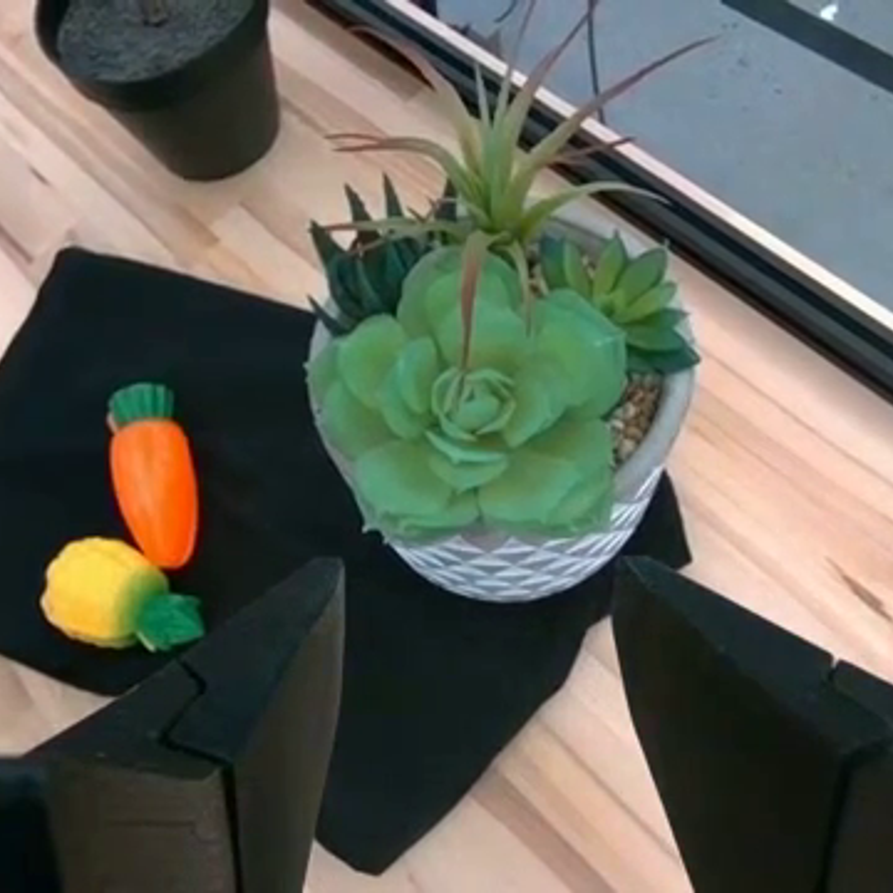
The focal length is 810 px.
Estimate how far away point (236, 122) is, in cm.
45.4
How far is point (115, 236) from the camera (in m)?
0.488
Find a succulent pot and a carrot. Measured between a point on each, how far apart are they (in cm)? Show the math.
Succulent pot: pixel (164, 60), depth ≈ 40.8 cm
Carrot: pixel (150, 450), depth ≈ 39.1 cm
Offset in the image plane ≈ 19.8 cm
Depth offset = 40.8 − 39.1 = 1.7 cm
Straight-line distance = √(offset in the image plane² + depth offset²) = √(19.8² + 1.7²) = 19.9 cm
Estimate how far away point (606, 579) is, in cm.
36.9
